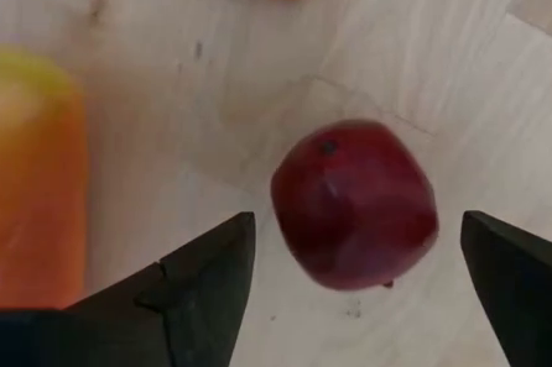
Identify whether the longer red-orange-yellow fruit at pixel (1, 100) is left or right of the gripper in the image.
Pretty sure it's left.
